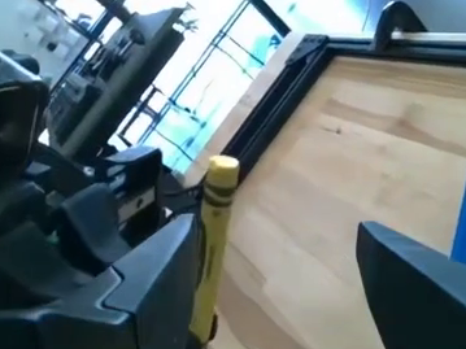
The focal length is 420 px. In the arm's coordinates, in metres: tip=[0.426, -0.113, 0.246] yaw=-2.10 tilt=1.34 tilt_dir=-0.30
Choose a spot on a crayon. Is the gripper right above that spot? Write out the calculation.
Crayon: pixel (209, 248)
Spot straight below the gripper: below the picture
Gap right in the picture ≈ -0.025 m
Gap up in the picture ≈ 0.006 m
Picture right, in the arm's axes = (cos(yaw), sin(yaw)) = (cos(-2.10), sin(-2.10)) = (-0.505, -0.863)
Picture up, in the arm's axes = (-sin(yaw), cos(yaw)) = (0.863, -0.505)
Move = gap right × picture right + gap up × picture up = -0.025 × (-0.505, -0.863) + 0.006 × (0.863, -0.505) = (0.018, 0.019) m
Goal = tip + move = (0.426, -0.113) + (0.018, 0.019) = (0.444, -0.094) m
Distance to move = √(0.018² + 0.019²) = 0.026 m
Lined up (within 0.02 m)? 0.026 ≥ 0.02, so no
